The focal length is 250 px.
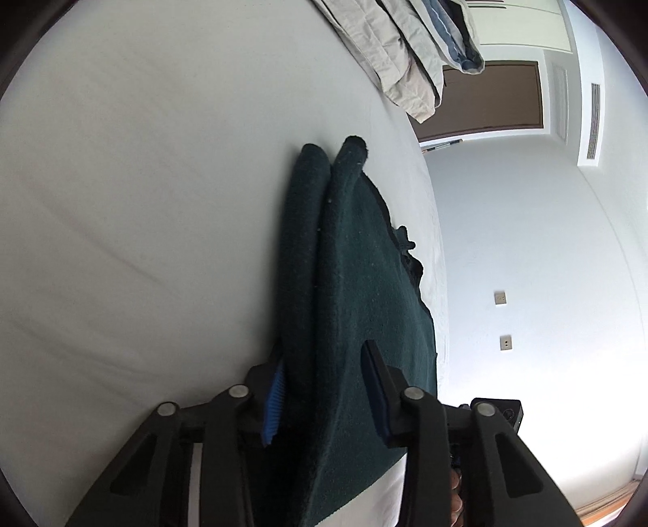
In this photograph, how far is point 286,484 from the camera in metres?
0.086

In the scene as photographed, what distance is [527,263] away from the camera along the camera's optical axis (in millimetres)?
1383

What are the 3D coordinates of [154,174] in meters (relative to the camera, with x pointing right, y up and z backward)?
(-0.058, 0.036, -0.064)

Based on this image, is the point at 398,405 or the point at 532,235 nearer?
the point at 398,405

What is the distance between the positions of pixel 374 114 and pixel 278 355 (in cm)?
41.8

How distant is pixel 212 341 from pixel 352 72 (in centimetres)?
42.3

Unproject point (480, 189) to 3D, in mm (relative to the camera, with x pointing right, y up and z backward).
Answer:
(1435, 841, -1864)

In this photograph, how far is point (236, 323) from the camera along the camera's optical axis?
91 mm

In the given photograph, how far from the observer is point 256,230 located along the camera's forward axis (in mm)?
106

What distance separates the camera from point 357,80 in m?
0.309

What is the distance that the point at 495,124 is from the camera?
1871mm

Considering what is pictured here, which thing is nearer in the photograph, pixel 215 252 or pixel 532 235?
pixel 215 252

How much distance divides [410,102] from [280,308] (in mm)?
584

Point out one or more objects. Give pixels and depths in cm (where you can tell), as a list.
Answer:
- sweater (365, 308)
- white bed (162, 203): 6.7 cm

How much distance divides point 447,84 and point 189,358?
285.9 cm

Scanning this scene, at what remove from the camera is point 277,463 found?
8.8 cm

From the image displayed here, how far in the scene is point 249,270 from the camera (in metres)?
0.100

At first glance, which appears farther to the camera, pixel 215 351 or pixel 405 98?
pixel 405 98
